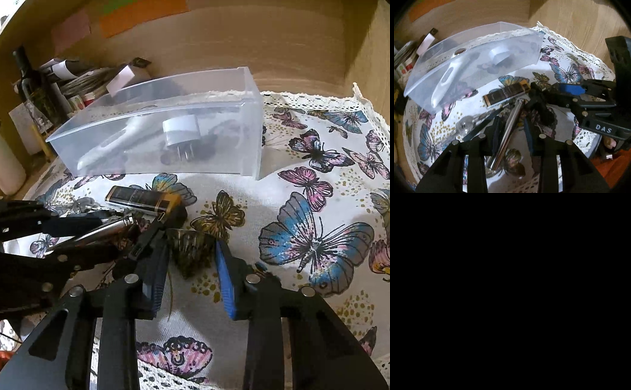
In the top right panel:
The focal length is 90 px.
Of pixel (576, 108) and pixel (522, 120), the one sitting further away is pixel (522, 120).
Pixel (531, 168) appears at a camera distance of 86 millimeters.
The estimated distance from pixel (497, 70) to the silver metal pen seen at (507, 133) is 104 millimeters.
